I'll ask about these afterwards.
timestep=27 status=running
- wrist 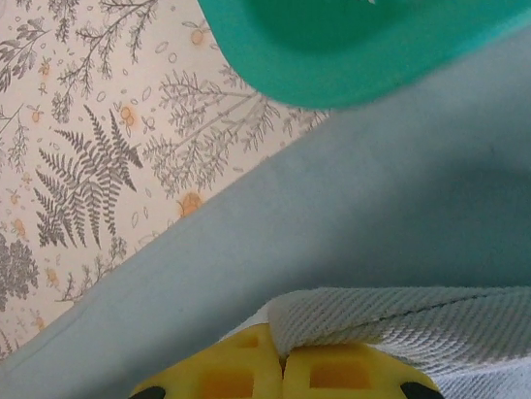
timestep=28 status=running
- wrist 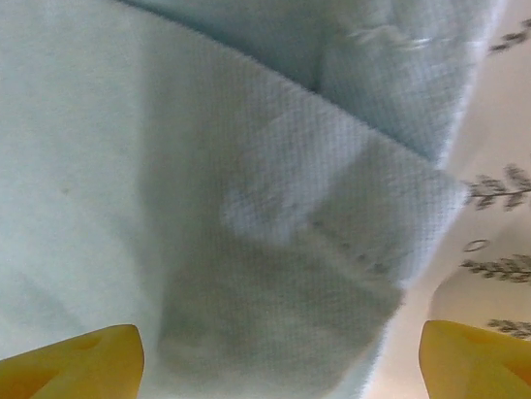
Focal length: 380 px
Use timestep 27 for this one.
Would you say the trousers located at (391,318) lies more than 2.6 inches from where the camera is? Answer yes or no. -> Yes.
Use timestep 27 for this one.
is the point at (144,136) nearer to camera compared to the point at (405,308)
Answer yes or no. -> No.
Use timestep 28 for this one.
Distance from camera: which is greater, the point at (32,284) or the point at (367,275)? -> The point at (32,284).
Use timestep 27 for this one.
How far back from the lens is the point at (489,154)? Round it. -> 6 inches.
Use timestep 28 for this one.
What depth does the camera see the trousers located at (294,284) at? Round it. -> 3 inches.
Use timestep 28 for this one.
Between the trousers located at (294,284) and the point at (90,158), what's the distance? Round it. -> 3 inches.
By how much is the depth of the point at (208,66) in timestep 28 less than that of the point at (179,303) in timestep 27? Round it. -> 8 inches.
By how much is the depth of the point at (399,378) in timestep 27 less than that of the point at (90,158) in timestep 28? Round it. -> 2 inches.
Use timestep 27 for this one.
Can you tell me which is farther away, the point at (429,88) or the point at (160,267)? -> The point at (160,267).
